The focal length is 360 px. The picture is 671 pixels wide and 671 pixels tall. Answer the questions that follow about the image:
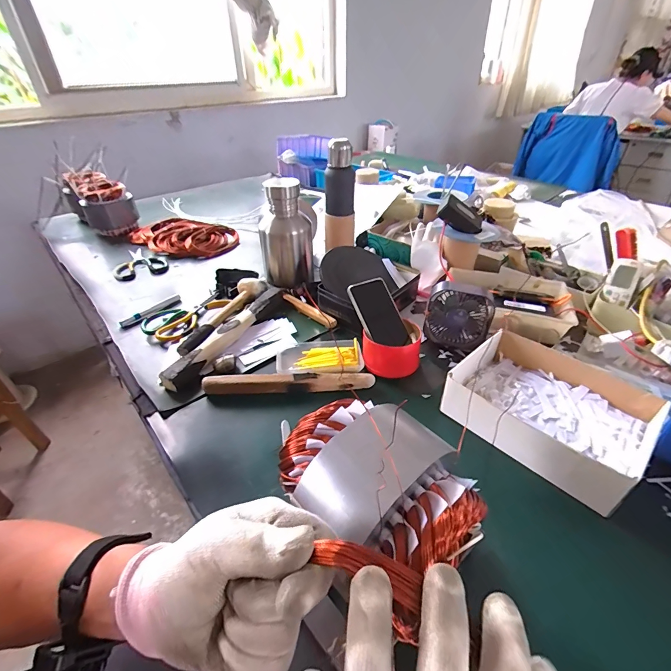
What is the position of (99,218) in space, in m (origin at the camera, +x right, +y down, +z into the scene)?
(-0.786, -0.387, 1.204)

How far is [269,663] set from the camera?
0.194 m

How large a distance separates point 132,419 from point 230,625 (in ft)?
5.183

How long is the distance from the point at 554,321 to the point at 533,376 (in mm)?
166

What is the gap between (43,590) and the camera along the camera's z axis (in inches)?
11.13

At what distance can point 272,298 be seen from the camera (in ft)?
2.633

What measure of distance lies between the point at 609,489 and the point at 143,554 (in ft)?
1.556

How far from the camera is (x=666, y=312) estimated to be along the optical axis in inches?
25.95

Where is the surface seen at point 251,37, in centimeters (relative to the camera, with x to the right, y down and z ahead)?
(-41.2, -146.3, 178.2)

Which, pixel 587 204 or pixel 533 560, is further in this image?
pixel 587 204

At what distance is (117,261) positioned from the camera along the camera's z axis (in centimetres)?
103.2

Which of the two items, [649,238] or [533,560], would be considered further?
[649,238]

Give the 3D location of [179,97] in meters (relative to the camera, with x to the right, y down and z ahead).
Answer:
(-0.729, -1.113, 1.692)

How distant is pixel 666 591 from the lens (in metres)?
0.385

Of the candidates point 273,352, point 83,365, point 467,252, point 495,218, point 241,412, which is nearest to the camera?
point 241,412

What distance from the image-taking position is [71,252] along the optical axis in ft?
3.586

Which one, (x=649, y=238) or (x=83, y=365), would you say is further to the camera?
(x=83, y=365)

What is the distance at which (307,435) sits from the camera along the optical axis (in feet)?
1.075

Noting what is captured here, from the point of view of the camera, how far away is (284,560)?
187 mm

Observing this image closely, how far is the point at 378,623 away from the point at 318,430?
0.171 meters

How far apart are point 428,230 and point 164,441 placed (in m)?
0.736

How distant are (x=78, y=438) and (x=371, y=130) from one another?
2349 mm

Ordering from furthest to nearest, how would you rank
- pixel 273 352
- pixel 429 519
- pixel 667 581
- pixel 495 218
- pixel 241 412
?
pixel 495 218 → pixel 273 352 → pixel 241 412 → pixel 667 581 → pixel 429 519
